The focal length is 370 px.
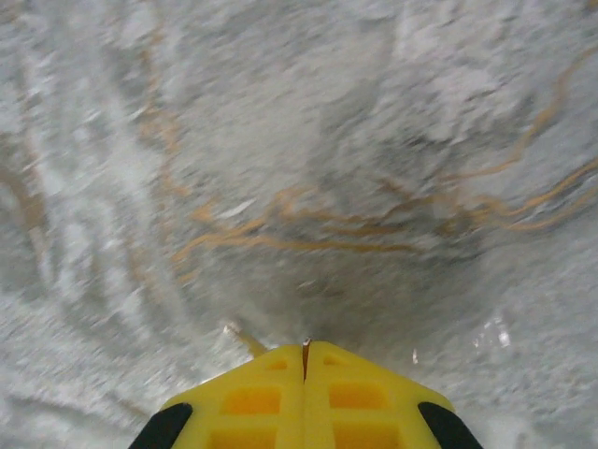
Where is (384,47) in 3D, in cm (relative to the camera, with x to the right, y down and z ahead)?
(1.8, -3.8, 7.8)

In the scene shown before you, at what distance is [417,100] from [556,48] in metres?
0.028

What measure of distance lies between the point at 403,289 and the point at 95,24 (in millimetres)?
100

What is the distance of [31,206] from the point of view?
10.5 centimetres

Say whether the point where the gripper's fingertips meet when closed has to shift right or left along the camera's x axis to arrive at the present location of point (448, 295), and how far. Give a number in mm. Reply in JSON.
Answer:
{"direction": "right", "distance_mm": 35}

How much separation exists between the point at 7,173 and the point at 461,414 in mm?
143

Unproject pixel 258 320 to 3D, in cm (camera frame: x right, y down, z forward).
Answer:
(-1.1, 2.6, 10.0)

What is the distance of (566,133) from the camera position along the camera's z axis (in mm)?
76

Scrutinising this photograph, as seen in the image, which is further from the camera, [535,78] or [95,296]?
[95,296]

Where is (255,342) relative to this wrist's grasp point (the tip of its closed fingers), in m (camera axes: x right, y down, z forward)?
(-0.014, -0.002, 0.009)

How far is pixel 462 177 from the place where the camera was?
8.1cm

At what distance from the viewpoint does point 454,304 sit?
0.291 ft

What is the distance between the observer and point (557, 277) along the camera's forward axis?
0.083 metres

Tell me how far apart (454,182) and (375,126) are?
0.072 feet

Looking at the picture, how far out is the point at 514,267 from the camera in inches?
3.31

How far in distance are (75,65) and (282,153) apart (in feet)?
0.192

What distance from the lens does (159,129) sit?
92 millimetres

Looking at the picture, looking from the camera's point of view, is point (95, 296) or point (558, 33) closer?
point (558, 33)

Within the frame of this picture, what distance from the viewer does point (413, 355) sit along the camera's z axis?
0.308 feet

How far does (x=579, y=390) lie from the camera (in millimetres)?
88

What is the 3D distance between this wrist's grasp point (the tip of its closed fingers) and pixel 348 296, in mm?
20

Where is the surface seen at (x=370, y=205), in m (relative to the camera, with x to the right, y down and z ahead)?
(0.017, -0.005, 0.087)

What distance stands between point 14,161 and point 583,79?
14.2 cm

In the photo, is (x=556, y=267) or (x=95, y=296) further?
(x=95, y=296)

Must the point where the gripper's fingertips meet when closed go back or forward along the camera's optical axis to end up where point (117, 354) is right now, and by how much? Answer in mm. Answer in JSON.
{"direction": "forward", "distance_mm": 19}
